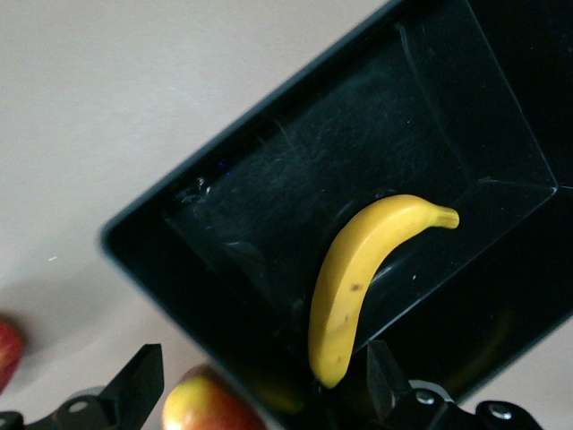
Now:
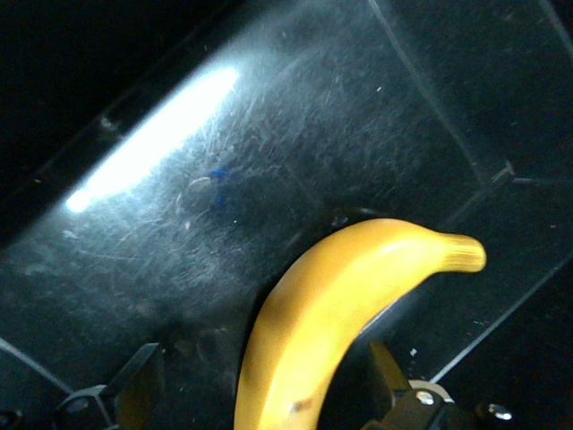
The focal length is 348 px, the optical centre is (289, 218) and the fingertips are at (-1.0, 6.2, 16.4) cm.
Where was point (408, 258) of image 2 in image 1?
[418, 215]
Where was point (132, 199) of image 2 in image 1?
[270, 173]
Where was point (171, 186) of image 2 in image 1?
[291, 168]
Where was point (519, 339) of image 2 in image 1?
[476, 272]
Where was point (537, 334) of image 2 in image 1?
[486, 270]
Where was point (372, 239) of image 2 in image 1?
[400, 203]
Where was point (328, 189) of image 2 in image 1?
[375, 176]
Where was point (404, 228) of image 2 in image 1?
[416, 199]
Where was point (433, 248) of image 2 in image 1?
[431, 211]
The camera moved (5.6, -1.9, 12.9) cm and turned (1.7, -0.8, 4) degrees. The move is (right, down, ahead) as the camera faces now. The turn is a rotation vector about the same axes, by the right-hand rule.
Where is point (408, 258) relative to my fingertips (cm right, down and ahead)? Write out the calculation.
In image 1: (418, 215)
Lens distortion: small
With the camera's turn undone = (418, 215) rotated by (-1.7, 0.8, -4) degrees = (423, 216)
Parallax in y = 216 - 258 = -42 px
Pixels from centre = 216 - 218 = -2 px
Depth = (focal length · move down - pixels from centre · move ahead) / parallax = (348 · (-1.9) - (-2) · 12.9) / (-42) = (-661.2 - (-25.8)) / (-42) = -635.4 / (-42) = 15.1 cm
Right of the camera = (x - centre x) · depth / focal length = (408 - 289) · 15.1 / 348 = 5.2 cm
Down from the camera = (y - centre y) · depth / focal length = (258 - 218) · 15.1 / 348 = 1.7 cm
From the fingertips = (right, down, depth) - fingertips = (5.2, 1.7, 15.1) - (-1.0, 6.2, 16.4) = (6.2, -4.5, -1.3) cm
Between the fingers? no
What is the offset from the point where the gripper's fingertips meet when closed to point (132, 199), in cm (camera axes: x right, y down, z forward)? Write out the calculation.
In image 1: (270, 173)
Lens distortion: small
With the camera's turn undone = (270, 173) rotated by (-1.7, 0.8, -4) degrees = (272, 185)
Parallax in x = 272 - 132 = 140 px
Pixels from centre = 272 - 289 = -17 px
Depth = (focal length · move right - pixels from centre · move ahead) / parallax = (348 · 5.6 - (-17) · 12.9) / 140 = (1948.8 - (-219.3)) / 140 = 2168.1 / 140 = 15.5 cm
Right of the camera = (x - centre x) · depth / focal length = (132 - 289) · 15.5 / 348 = -7.0 cm
Down from the camera = (y - centre y) · depth / focal length = (199 - 218) · 15.5 / 348 = -0.8 cm
From the fingertips = (right, down, depth) - fingertips = (-7.0, -0.8, 15.5) - (-1.0, 6.2, 16.4) = (-6.0, -7.0, -0.9) cm
Between the fingers? no
